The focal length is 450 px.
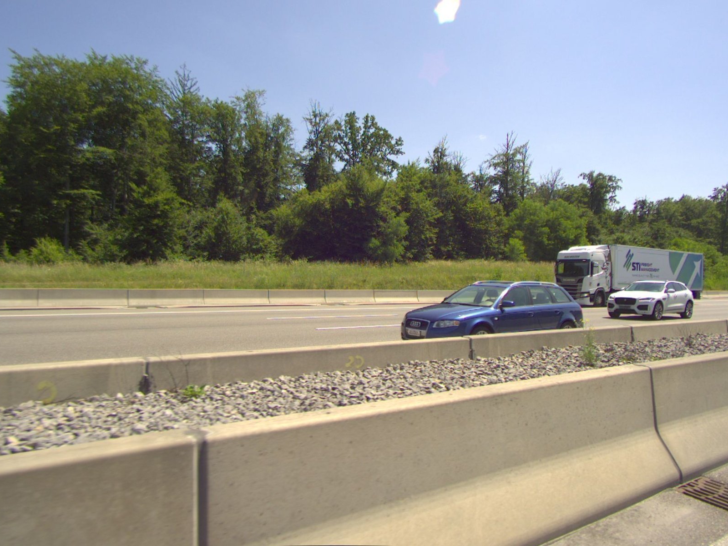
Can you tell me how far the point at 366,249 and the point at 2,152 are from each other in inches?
1794

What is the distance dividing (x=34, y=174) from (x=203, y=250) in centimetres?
2413

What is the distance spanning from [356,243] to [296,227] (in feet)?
26.9

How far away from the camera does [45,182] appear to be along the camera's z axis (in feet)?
166

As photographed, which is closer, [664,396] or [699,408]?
[664,396]

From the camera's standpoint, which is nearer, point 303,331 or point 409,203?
point 303,331

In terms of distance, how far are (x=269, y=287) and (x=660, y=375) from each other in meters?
22.1

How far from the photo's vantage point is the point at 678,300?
21.1m

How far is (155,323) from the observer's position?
515 inches

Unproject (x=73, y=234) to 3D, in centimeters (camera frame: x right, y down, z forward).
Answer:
(-3820, -491, 5689)

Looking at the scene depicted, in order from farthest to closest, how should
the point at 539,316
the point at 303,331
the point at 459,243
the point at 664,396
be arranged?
1. the point at 459,243
2. the point at 303,331
3. the point at 539,316
4. the point at 664,396

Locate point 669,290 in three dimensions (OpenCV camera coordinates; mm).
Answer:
(13459, 755, 20588)

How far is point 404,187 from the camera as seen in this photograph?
52.7 meters

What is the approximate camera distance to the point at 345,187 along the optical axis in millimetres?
47399

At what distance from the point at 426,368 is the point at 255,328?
8511 mm

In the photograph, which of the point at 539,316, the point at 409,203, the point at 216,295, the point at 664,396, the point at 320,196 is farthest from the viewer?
the point at 409,203

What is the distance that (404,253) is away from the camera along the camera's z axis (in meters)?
51.0

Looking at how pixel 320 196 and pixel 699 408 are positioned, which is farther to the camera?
pixel 320 196

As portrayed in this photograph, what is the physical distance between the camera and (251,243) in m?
44.5

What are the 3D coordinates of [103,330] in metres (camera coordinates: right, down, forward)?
(-6.58, 1.39, 10.96)

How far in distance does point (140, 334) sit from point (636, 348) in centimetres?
994

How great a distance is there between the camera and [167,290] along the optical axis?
845 inches

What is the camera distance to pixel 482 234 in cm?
6221
